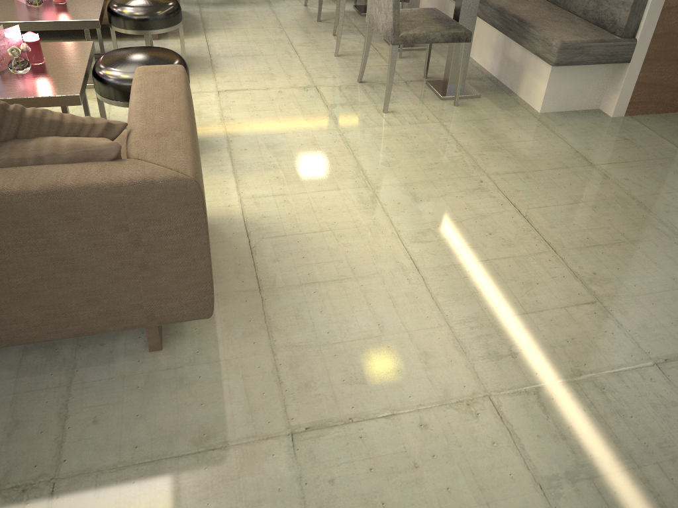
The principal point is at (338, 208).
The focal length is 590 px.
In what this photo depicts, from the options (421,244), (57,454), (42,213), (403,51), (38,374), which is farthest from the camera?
(403,51)

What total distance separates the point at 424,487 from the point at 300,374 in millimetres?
475

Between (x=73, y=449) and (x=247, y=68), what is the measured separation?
2721 millimetres

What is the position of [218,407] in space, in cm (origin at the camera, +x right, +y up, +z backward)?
(-34, -56, -163)

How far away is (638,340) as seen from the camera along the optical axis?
193 centimetres

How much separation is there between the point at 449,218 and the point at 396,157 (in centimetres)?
55

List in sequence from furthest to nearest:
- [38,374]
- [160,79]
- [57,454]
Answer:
[160,79], [38,374], [57,454]

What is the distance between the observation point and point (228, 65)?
3.78 metres

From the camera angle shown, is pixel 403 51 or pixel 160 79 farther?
pixel 403 51

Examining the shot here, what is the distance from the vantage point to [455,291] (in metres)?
2.08

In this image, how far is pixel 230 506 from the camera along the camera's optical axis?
1.41 m

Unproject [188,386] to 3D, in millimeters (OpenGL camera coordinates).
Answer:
(-434, -515, -1686)

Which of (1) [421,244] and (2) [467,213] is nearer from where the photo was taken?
(1) [421,244]

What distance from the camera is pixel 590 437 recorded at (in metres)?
1.61

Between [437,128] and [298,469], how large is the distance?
2105 millimetres

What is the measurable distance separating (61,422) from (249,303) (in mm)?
655

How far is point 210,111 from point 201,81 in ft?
1.45

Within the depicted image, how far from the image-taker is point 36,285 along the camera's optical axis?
150cm

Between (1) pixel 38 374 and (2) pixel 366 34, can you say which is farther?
(2) pixel 366 34

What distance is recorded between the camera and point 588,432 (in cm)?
163

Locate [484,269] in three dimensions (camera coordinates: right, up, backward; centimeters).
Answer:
(54, -23, -219)

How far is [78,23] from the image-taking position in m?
3.11

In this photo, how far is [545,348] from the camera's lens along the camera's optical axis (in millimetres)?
1878
